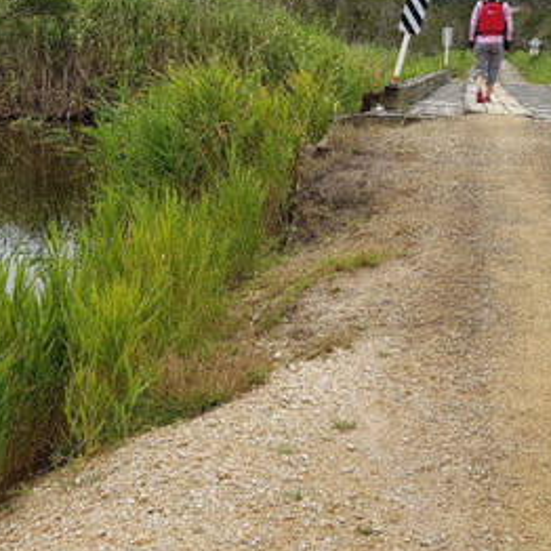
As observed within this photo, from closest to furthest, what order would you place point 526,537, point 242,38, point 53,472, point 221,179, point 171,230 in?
point 526,537
point 53,472
point 171,230
point 221,179
point 242,38

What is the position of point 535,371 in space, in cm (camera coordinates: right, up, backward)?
(126, -46, -451)

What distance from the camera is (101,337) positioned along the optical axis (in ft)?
16.0

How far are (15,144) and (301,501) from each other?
12305 mm

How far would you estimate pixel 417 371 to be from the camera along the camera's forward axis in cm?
455

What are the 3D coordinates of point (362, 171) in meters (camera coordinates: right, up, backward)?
(0.79, 0.96, -8.22)

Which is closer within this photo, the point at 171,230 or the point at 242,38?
the point at 171,230

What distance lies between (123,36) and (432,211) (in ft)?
29.2

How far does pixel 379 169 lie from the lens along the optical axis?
27.1 feet

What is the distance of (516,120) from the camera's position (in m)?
10.6

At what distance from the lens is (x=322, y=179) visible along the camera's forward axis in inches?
320

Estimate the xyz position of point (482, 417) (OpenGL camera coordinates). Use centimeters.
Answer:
(91, -62, -409)

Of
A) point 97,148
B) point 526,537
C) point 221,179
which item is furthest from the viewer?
point 97,148

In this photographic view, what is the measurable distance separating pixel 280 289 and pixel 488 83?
6.80 metres

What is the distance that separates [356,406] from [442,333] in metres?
0.94

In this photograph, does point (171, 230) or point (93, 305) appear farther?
point (171, 230)

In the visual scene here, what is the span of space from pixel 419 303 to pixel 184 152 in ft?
14.3

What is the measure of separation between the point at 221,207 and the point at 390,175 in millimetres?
1658

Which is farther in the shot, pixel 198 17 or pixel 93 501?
pixel 198 17

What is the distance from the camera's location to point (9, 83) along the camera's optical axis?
48.3 feet

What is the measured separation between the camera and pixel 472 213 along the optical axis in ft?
22.9

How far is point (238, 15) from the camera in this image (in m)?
13.9

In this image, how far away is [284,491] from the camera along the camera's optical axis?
11.9 ft
